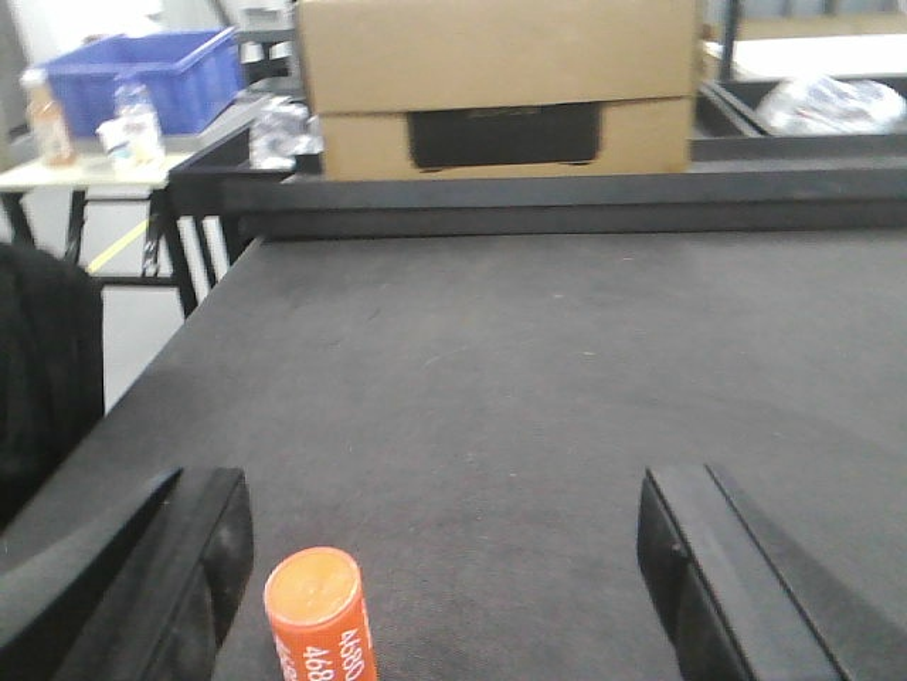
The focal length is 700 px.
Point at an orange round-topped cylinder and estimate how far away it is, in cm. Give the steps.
Position in the image: (313, 592)
Edges: (271, 625), (366, 610)
Size in the image = √((366 - 271)² + (625 - 610)²) = 96 px
Actual size ≈ 4.4 cm
Distance = focal length × actual size / size in the image = 700 × 4.4 / 96 = 32.1 cm
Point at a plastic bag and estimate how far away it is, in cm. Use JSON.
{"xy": [819, 105], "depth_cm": 149.5}
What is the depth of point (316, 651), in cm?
32.1
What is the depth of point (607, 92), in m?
0.823
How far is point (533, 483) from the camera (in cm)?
50.3
